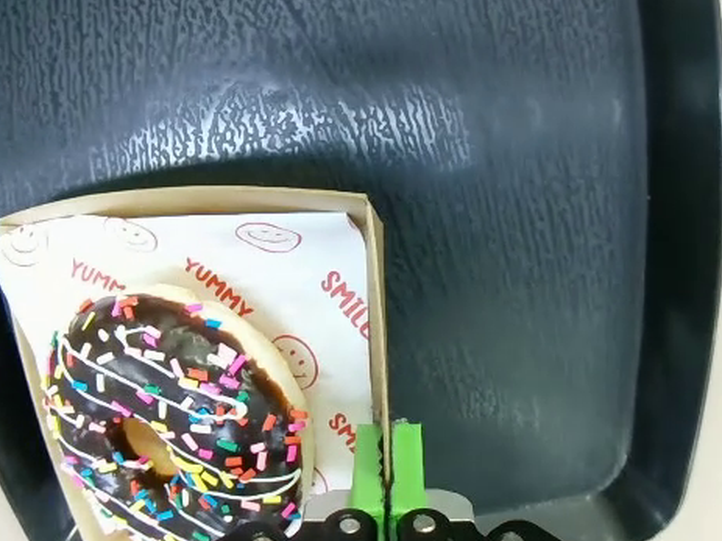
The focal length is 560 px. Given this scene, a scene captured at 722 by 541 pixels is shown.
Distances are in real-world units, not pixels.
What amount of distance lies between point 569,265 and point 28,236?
185 mm

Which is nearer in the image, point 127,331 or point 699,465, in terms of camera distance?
point 127,331

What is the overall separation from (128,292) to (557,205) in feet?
0.47

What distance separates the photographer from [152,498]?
169 mm

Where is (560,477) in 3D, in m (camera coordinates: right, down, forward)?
(0.087, 0.090, 0.224)

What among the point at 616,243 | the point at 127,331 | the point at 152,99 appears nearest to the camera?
the point at 127,331

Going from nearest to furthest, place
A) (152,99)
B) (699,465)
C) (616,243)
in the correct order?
(152,99) < (616,243) < (699,465)

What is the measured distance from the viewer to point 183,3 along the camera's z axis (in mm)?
165

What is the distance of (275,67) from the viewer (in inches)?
6.79

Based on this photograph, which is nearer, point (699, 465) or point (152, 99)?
point (152, 99)

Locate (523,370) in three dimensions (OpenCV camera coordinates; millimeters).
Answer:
(62, 38, 207)

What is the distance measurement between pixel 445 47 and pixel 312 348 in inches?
4.08

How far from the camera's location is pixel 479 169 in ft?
0.60

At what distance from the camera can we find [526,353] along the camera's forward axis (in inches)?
8.07

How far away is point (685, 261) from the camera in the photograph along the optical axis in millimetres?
181

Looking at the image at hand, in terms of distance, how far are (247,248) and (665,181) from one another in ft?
0.48

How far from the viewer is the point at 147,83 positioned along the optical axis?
0.17 meters

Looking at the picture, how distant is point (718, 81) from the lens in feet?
0.50

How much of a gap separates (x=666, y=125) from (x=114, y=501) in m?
0.23

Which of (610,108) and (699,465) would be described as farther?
(699,465)

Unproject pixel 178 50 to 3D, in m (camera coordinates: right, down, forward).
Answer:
(-0.060, -0.072, 0.169)

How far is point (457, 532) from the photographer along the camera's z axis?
0.10 m

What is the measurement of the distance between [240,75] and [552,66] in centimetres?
10.3
